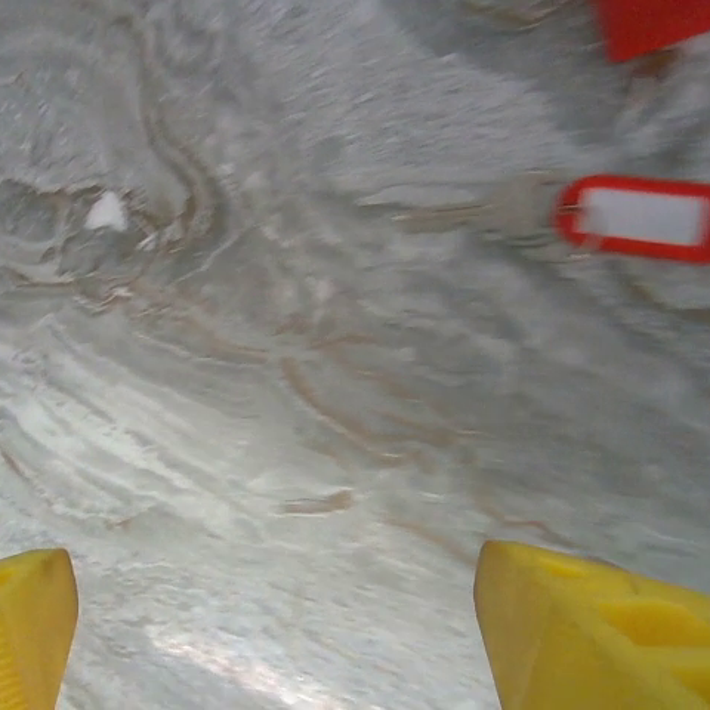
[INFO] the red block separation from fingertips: 176 mm
